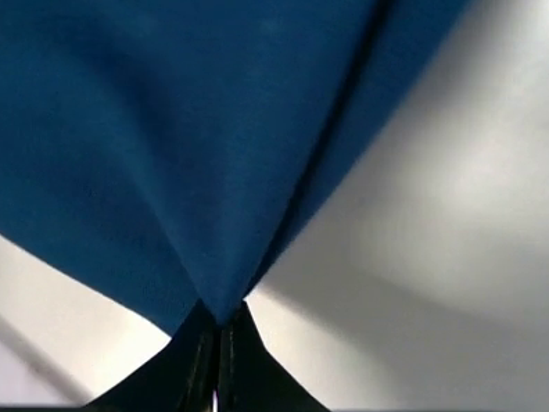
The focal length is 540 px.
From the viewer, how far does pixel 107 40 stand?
0.559 feet

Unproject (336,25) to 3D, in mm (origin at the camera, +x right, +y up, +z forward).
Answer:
(16, 46, 145)

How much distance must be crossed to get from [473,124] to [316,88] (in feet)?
0.143

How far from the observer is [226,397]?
0.261 feet

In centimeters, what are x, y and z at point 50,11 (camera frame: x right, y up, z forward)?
(-7.2, 6.2, 17.5)

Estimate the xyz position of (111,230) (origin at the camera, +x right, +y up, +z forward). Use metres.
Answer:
(-0.049, -0.007, 0.160)

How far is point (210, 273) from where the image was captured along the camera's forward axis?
13.5 centimetres

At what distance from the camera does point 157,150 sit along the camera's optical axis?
0.158 m

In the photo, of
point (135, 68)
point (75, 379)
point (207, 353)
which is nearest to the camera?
point (207, 353)

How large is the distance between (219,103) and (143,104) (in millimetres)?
24

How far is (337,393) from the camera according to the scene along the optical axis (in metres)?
0.207

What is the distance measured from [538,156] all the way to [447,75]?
1.25 inches

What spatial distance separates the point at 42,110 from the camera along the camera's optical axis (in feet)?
0.557

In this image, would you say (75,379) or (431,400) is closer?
(431,400)

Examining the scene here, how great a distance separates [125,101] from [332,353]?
0.381 feet

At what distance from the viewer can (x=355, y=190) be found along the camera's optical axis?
0.178 meters

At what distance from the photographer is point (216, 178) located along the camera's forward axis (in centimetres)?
15.0

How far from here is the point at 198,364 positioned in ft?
0.304

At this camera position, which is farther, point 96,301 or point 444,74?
point 96,301

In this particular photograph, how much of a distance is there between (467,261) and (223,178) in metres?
0.076

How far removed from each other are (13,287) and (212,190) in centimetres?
25.3

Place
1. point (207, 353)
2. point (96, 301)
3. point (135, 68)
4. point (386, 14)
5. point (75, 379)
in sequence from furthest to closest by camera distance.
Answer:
point (75, 379)
point (96, 301)
point (135, 68)
point (386, 14)
point (207, 353)

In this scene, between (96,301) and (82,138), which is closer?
(82,138)
